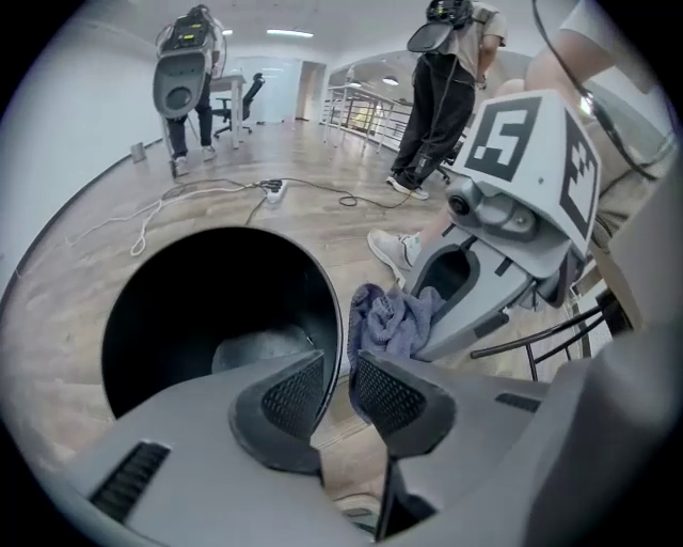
Of the surface at 345,216 and the surface at 242,221, the one farther from the camera is the surface at 345,216.
The surface at 359,254 is more remote from the camera than the surface at 396,386 by forty-seven centimetres.
In the real scene, the surface at 335,160 and the surface at 438,334 are separated by one hundred fifty-three centimetres, point to point.
The surface at 438,334 is at a depth of ten centimetres.
